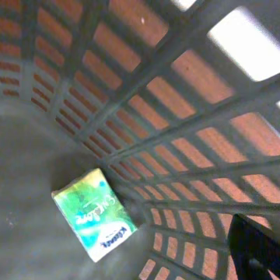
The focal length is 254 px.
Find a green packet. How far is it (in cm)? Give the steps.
Pixel: (93, 215)
Edges: (74, 180), (116, 247)
Apparent size = √((116 - 74)² + (247 - 180)²) = 79 px
Physical size ≈ 7.6 cm
Distance = focal length · physical size / apparent size = 254 · 7.6 / 79 = 24.4 cm
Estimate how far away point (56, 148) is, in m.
0.27
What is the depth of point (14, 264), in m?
0.24
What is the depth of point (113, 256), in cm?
26.2
